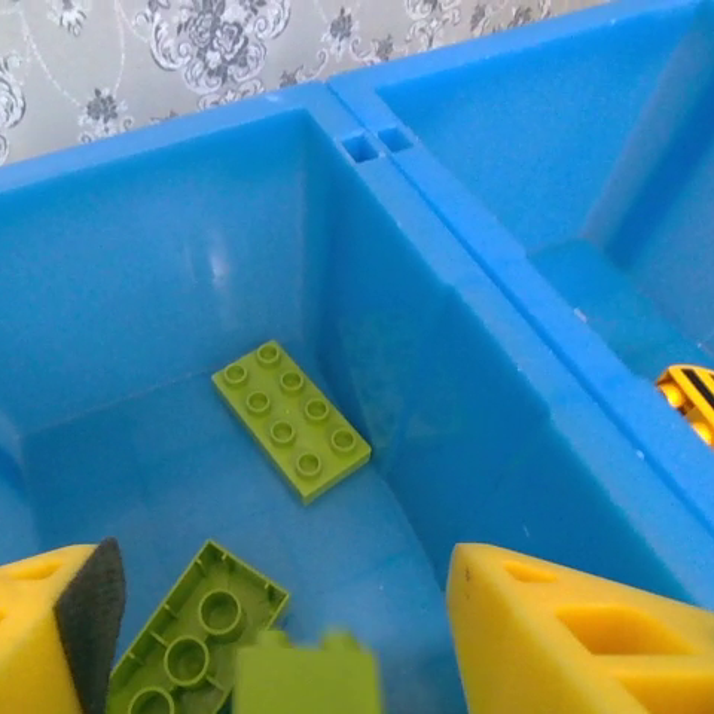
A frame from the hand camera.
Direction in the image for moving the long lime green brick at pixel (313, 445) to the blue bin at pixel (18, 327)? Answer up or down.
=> Up.
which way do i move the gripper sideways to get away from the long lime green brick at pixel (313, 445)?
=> Left.
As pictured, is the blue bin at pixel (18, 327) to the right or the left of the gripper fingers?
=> Left.
